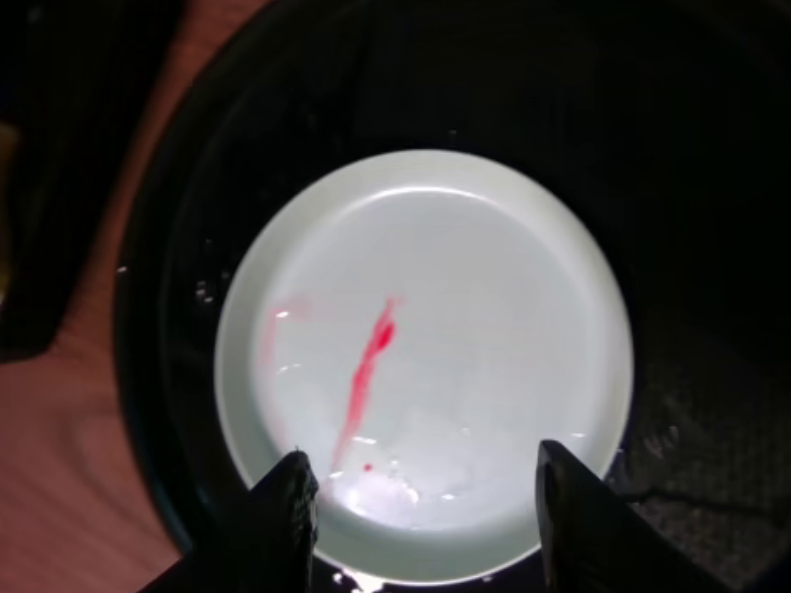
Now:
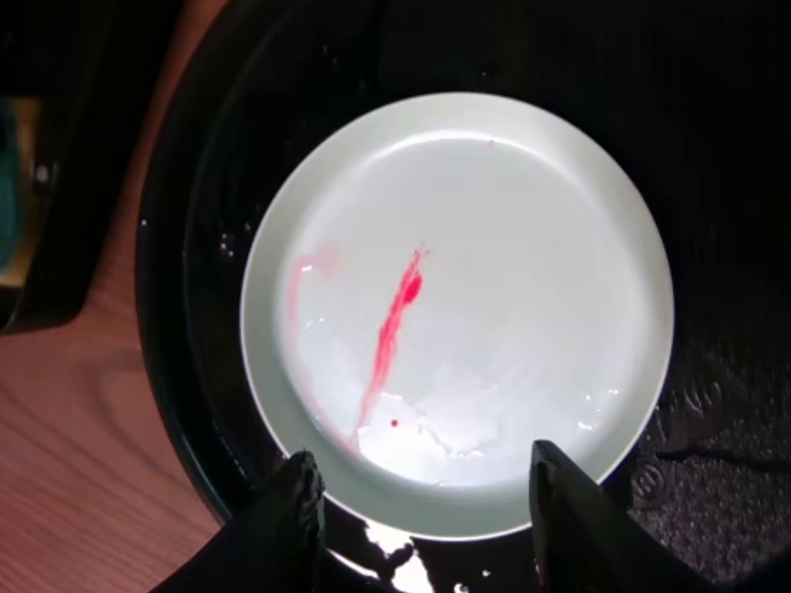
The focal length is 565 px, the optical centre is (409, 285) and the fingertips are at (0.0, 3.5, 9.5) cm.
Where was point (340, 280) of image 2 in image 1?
[315, 326]
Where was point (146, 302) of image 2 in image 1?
[121, 347]
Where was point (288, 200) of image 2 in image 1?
[266, 248]
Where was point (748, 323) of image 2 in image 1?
[702, 370]
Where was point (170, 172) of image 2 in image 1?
[149, 218]
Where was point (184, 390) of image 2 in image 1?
[158, 437]
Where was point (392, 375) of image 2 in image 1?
[366, 420]
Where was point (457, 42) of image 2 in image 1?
[428, 102]
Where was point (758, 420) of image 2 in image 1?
[714, 463]
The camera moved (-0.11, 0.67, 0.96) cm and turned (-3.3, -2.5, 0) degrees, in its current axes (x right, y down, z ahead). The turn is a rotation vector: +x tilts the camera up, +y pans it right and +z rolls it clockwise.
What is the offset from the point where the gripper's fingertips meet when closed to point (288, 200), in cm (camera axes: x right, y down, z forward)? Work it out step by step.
In image 1: (266, 248)
Lens distortion: small
Without the rotation = (266, 248) rotated by (3.3, 2.5, 0) degrees = (291, 216)
Shift in y = 216 - 200 = 16 px
Pixels from centre = 216 - 285 = -69 px
Depth = (focal length * move down - pixels from centre * move ahead) / shift = (565 * 0.67 - (-69) * 0.96) / 16 = (378.55 - (-66.24)) / 16 = 444.79 / 16 = 27.8 cm
Right of the camera = (x - centre x) * depth / focal length = (288 - 409) * 27.8 / 565 = -6.0 cm
Down from the camera = (y - centre y) * depth / focal length = (200 - 285) * 27.8 / 565 = -4.2 cm
Offset = (right, down, depth) - fingertips = (-6.0, -4.2, 27.8) - (0.0, 3.5, 9.5) = (-6.0, -7.7, 18.3) cm
Would closing now pinch that exact spot? no
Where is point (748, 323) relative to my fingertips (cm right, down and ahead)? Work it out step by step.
In image 1: (702, 370)
Lens distortion: small, but there's too little parallax to triangulate reliably
Depth by eye: about 21.2 cm
Right of the camera: about 12.9 cm
Down from the camera: about 1.4 cm
Offset = (right, down, depth) - fingertips = (12.9, 1.4, 21.2) - (0.0, 3.5, 9.5) = (12.9, -2.1, 11.7) cm
Would closing now pinch that exact spot? no
